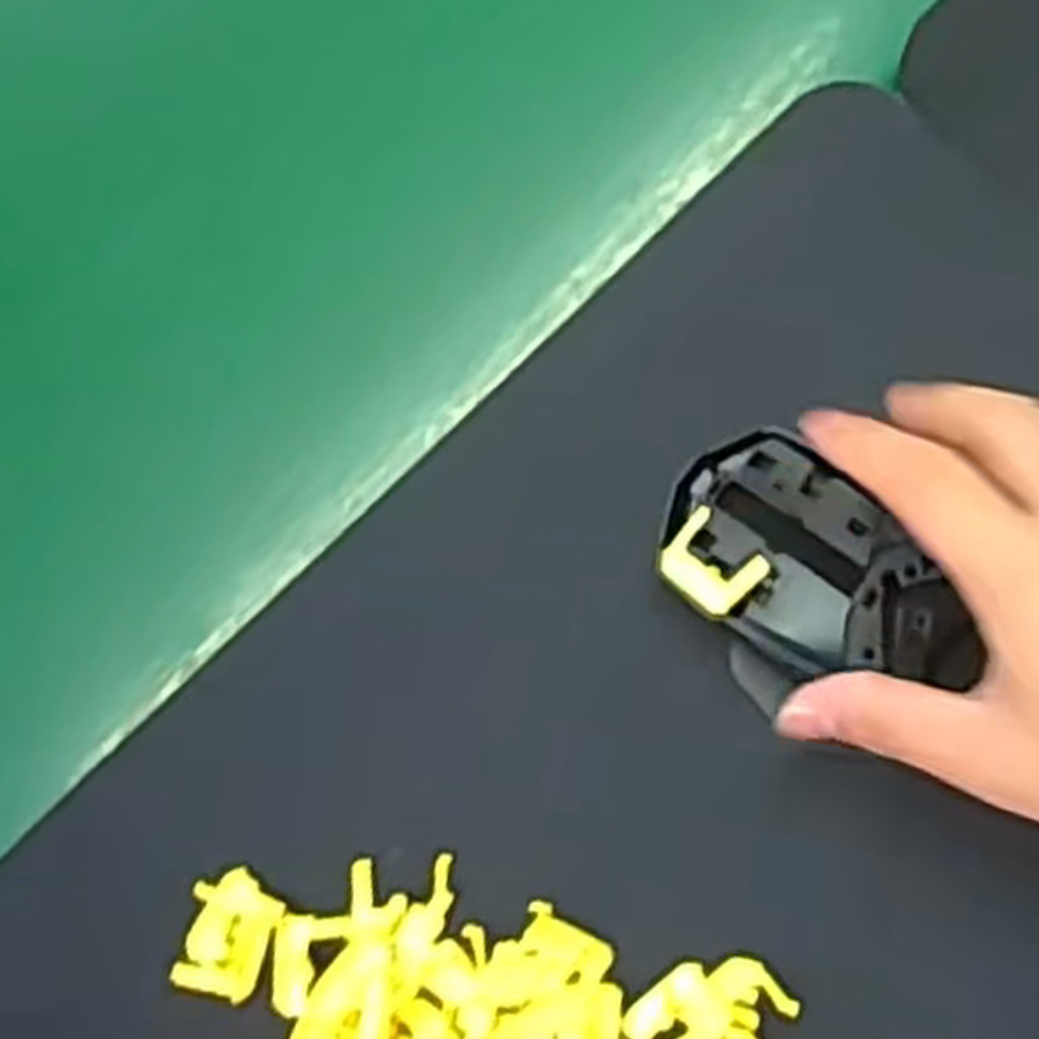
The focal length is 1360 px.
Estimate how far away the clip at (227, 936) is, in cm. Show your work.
Edges: (246, 868), (209, 999)
True size ≈ 4.1 cm
Apparent size = √((246 − 209)² + (999 − 868)²) = 136 px
Distance = focal length × true size / apparent size = 1360 × 4.1 / 136 = 41.0 cm
